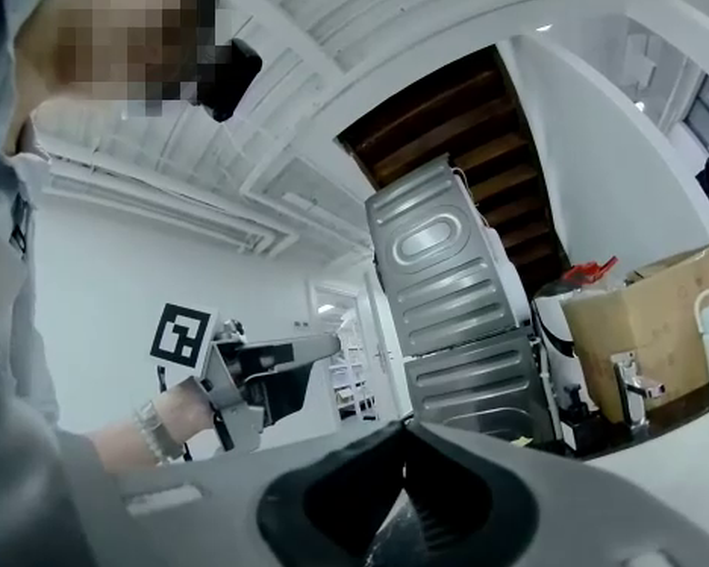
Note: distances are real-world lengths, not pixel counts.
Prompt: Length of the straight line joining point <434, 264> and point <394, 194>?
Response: That's roughly 43.2 centimeters.

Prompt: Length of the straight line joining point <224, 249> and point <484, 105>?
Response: That's roughly 253.3 centimeters.

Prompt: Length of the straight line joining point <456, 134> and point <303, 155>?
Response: That's roughly 112.0 centimeters.

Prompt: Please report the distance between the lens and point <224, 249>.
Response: Point <224, 249> sits about 218.3 centimeters away.

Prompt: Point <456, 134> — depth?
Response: The depth is 143.7 centimeters.

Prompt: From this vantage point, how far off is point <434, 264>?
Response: Point <434, 264> sits about 90.0 centimeters away.

